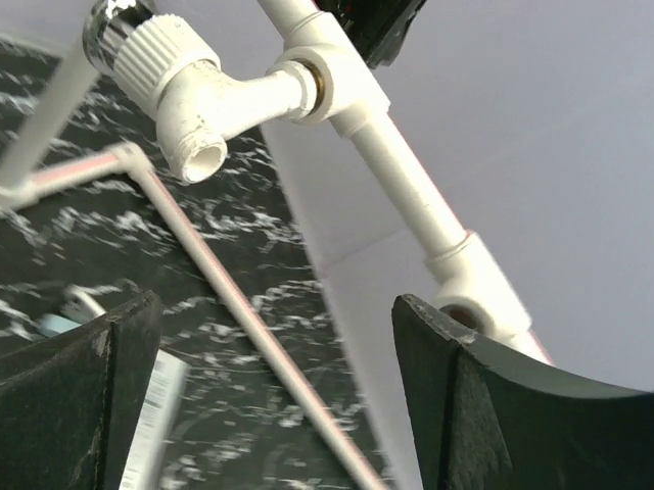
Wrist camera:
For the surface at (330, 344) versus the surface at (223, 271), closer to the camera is the surface at (223, 271).
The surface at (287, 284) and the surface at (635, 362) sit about 487 mm from each other.
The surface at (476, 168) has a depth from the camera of 674 mm.
